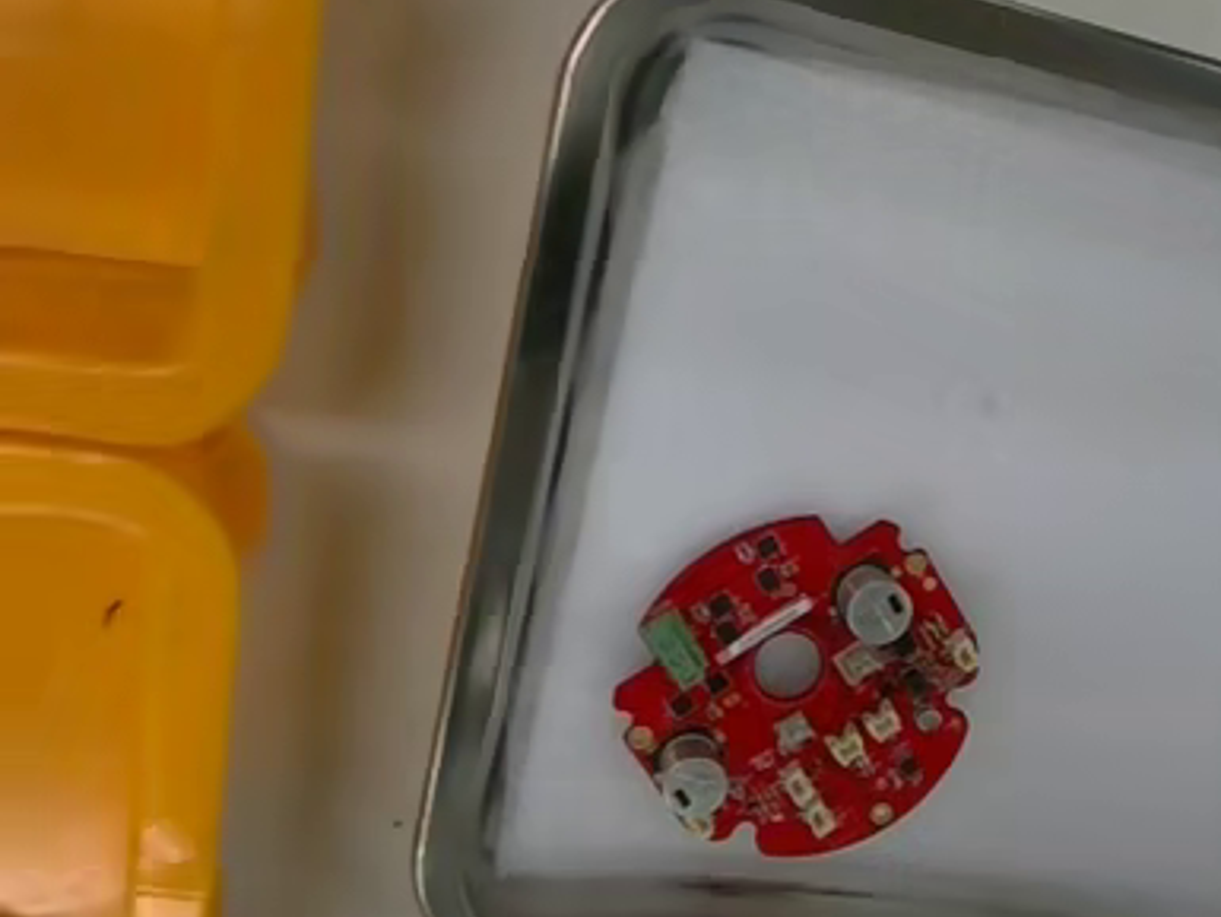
### Where the red circuit board near (715, 712) currently is, that's where the metal tray near (620, 71) should go; what's the move in the camera's left/right, up/down and forward/back directions? Give it in cm. Roughly is fine. Positive means right and down and forward. Answer in JSON.
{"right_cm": 2, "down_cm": 15, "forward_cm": 6}

### Based on the image, is the red circuit board near (715, 712) less than 5 cm across? Answer in JSON.
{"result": false}

